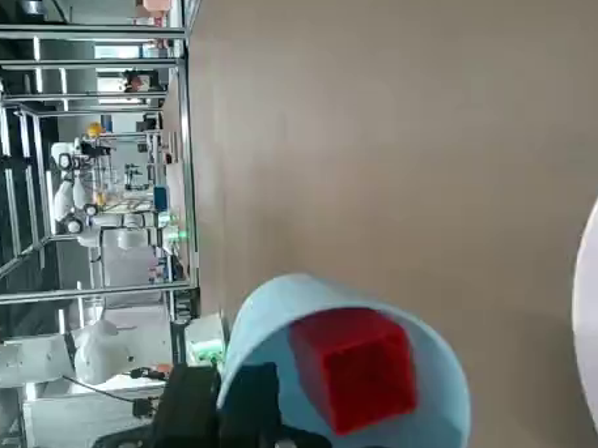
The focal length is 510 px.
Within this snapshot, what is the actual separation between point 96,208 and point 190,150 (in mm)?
1494

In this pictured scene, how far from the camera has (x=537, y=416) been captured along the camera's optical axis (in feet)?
0.842

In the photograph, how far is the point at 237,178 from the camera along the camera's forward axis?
1.041 metres

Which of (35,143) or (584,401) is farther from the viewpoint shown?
(35,143)

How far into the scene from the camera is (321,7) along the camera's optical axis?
1.688 feet

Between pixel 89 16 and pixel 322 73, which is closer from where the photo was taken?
pixel 322 73

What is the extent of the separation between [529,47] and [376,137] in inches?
6.74

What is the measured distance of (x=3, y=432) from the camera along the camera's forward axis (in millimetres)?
4882

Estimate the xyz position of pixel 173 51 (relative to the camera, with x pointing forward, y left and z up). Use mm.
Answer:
(2528, 638, 876)

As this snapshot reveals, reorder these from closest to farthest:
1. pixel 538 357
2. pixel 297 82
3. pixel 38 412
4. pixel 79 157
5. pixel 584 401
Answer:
pixel 584 401 < pixel 538 357 < pixel 297 82 < pixel 79 157 < pixel 38 412

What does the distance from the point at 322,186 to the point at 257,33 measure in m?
0.367

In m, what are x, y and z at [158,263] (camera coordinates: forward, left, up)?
(4.643, 1.312, -0.368)

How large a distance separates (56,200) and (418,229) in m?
3.252

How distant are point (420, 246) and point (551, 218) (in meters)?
0.121

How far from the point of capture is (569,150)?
0.756 ft

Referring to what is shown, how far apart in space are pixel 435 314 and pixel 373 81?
0.189m

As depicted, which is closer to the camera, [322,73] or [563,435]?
[563,435]

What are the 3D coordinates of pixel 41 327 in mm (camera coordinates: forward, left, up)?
(5391, 2874, -1155)

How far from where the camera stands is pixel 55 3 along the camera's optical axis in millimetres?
5773

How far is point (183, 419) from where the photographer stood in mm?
113

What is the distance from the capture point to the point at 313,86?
55.1 cm

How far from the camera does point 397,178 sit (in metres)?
0.383

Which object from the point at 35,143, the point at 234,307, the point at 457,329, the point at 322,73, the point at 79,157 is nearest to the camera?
the point at 457,329
